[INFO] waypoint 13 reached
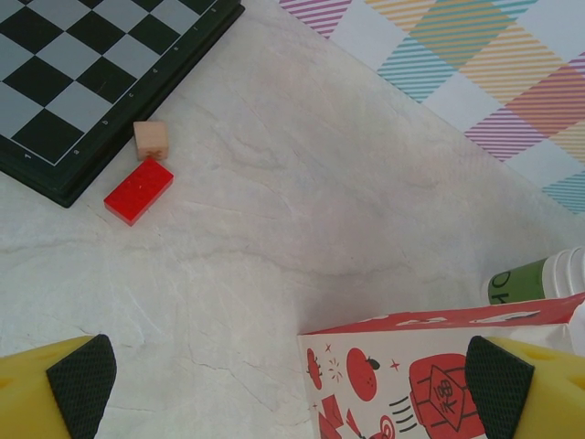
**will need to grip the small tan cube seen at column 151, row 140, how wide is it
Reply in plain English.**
Somewhere near 3.1 centimeters.

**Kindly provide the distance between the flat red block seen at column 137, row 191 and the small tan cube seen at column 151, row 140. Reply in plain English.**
It's about 5.3 centimeters.

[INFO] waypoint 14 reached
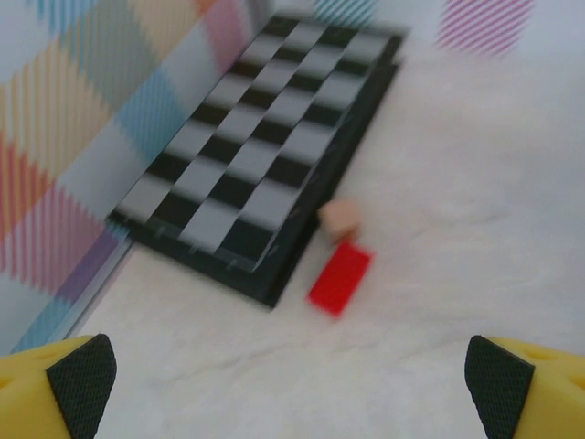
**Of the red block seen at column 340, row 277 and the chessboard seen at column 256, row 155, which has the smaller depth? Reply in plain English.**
It looks like the red block is nearer.

